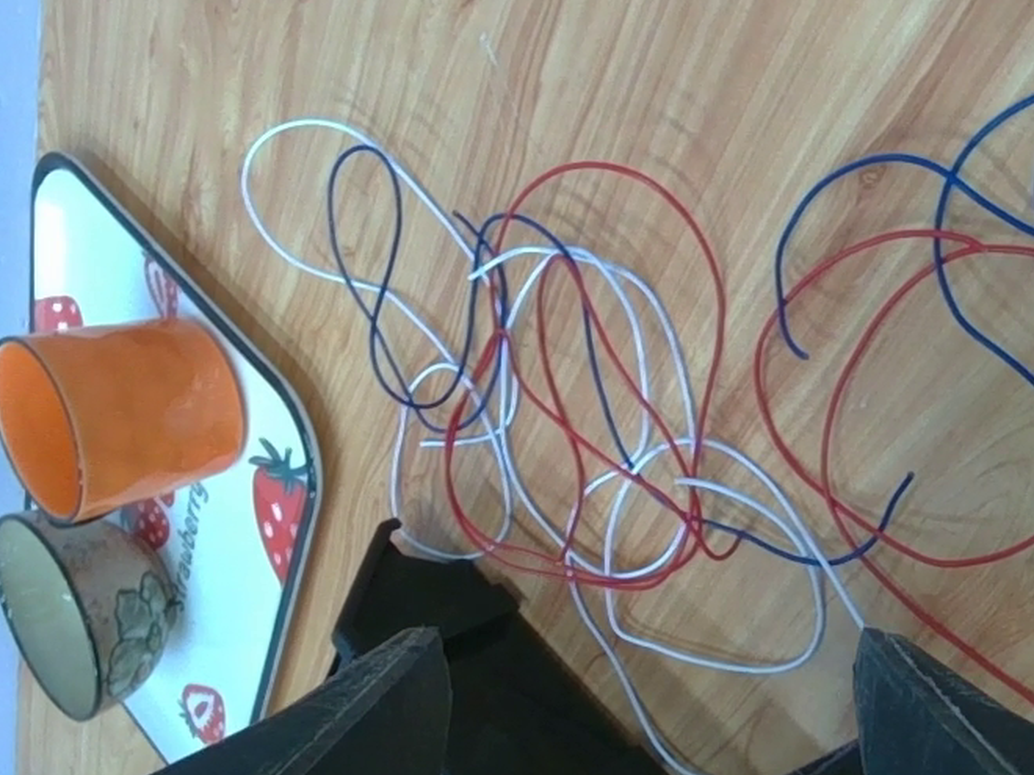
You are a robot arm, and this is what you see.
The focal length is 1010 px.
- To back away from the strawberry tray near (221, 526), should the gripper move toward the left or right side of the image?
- right
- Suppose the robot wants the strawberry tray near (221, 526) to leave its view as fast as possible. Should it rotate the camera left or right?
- right
